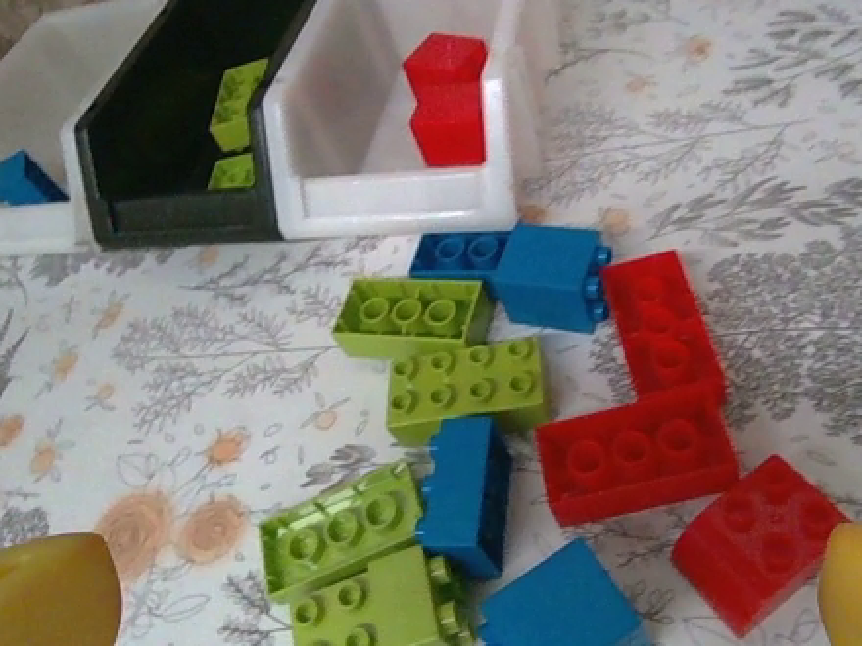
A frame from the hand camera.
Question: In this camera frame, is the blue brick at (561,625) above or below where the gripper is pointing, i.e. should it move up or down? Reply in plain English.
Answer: Down, toward the blue brick at (561,625).

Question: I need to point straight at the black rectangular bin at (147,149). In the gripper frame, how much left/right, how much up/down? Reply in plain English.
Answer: To line the gripper up with the black rectangular bin at (147,149) in its own frame, it should move 0.181 m to the left and 0.049 m down.

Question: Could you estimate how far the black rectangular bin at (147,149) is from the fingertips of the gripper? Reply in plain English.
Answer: About 0.412 m from the black rectangular bin at (147,149).

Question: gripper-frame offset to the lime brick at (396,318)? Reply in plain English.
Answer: In the tool frame, the offset from the fingertips to the lime brick at (396,318) is 0.027 m to the left, 0.087 m down and 0.229 m forward.

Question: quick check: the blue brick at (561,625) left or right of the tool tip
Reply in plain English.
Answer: Confirmed: right.

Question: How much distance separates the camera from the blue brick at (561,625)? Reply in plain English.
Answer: The blue brick at (561,625) sits about 0.224 m away.

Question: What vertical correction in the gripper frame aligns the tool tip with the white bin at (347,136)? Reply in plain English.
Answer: For the arm to point straight at the white bin at (347,136), its up/down shift in gripper coordinates is 0.036 m down.

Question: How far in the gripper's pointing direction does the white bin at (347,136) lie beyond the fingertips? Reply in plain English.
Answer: 0.346 m from the fingertips.

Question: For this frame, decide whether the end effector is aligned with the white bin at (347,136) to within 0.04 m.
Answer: no

